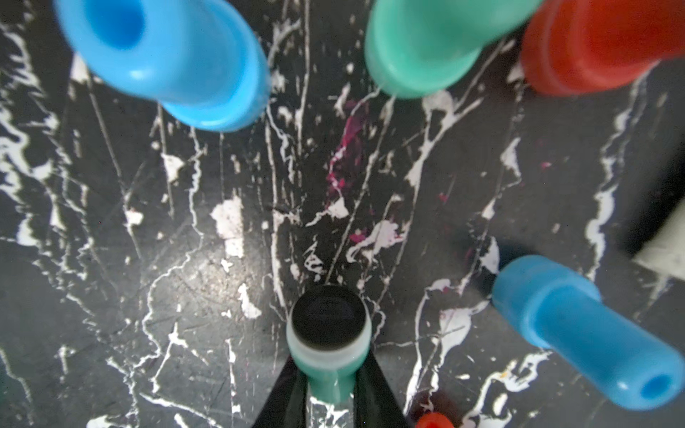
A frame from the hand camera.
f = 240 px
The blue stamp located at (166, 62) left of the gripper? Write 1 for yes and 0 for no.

1

